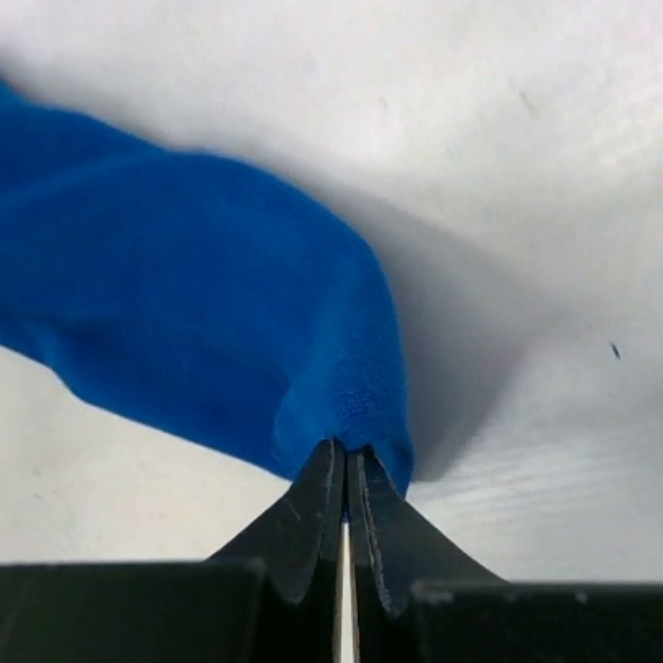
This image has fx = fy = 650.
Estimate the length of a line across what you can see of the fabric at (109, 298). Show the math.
Real size ≈ 10.1 cm
Edge pixels: (78, 395), (160, 147)
Apparent size = √((160 - 78)² + (395 - 147)²) = 261 px
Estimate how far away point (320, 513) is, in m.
0.10
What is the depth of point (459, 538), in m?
0.23
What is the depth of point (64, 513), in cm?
34.8
